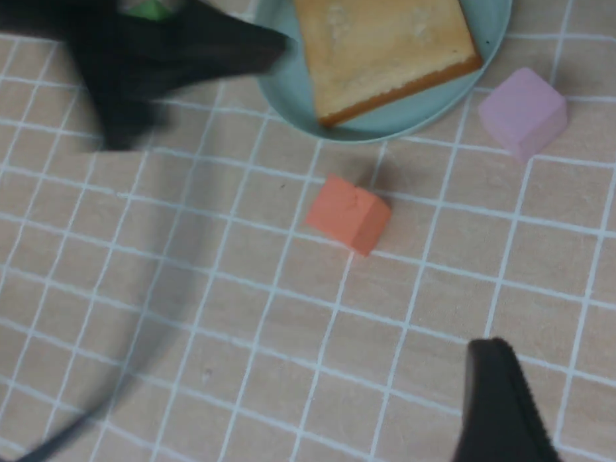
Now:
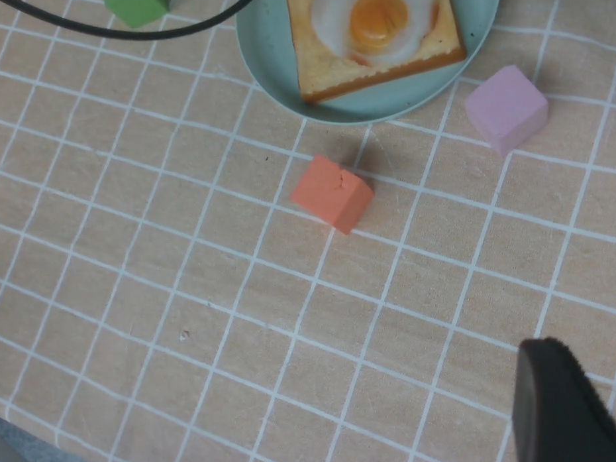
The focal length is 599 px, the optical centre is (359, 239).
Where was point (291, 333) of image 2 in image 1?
[315, 364]
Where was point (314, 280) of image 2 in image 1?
[336, 307]
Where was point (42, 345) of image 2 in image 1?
[68, 394]
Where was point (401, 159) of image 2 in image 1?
[418, 174]
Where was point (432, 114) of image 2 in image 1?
[448, 126]
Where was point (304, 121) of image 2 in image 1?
[319, 145]
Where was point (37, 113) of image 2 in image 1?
[61, 161]
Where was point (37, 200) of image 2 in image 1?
[61, 246]
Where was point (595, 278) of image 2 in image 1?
out of view
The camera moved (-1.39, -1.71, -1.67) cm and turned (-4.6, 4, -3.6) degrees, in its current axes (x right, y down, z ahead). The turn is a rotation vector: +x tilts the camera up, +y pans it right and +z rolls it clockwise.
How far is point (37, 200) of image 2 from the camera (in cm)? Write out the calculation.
In image 1: (61, 246)
Lens distortion: small
Without the rotation = (61, 246) rotated by (4.6, -4, 3.6) degrees = (7, 176)
Parallax in x = 7 - 37 = -30 px
Pixels from centre = 7 - 359 = -352 px
Depth = (focal length · move right - pixels from centre · move ahead) / parallax = (599 · (-1.39) - (-352) · (-1.67)) / (-30) = (-832.61 - 587.84) / (-30) = -1420.45 / (-30) = 47.3 cm
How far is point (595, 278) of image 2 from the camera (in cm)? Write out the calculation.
In image 1: out of view, so can't triangulate
Depth ≈ 35.5 cm
